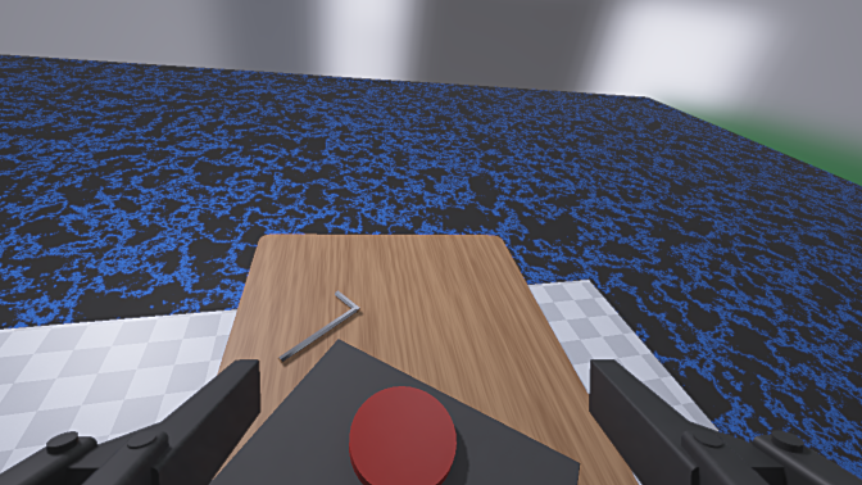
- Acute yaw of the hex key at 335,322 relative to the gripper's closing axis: 50°
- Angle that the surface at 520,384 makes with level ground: 0°
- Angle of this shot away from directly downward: 54°
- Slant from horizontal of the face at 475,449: 0°
